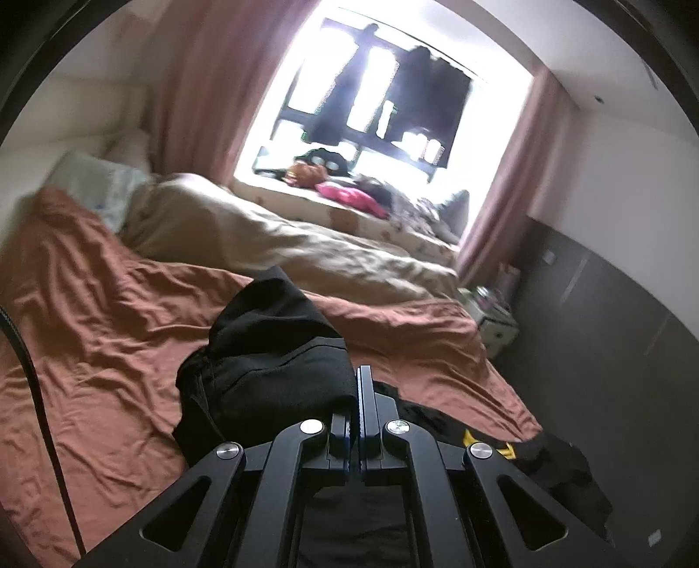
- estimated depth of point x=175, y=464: 1.0 feet.
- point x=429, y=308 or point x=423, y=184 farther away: Point x=423, y=184.
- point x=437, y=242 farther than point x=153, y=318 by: 3.9 feet.
